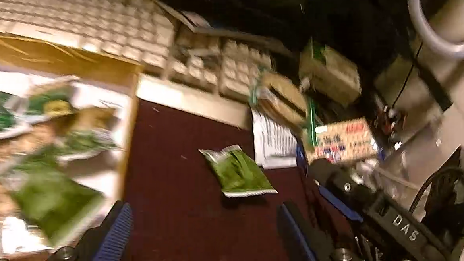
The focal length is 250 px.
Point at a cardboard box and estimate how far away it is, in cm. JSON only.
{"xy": [56, 55], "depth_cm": 19.7}
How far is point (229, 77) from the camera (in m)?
0.28
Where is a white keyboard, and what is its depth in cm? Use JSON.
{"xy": [95, 20], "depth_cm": 24.4}
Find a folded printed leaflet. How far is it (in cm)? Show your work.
Pixel: (272, 139)
Endpoints: (273, 120), (277, 168)
Size in pixels = √((277 − 273)² + (168 − 120)²) = 48 px
Real size ≈ 5.4 cm
Depth = focal length × real size ÷ size in pixels = 250 × 5.4 ÷ 48 = 28.1 cm
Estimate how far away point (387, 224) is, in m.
0.11
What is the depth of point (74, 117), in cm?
17.0
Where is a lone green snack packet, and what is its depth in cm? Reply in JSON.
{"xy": [238, 173], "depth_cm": 21.4}
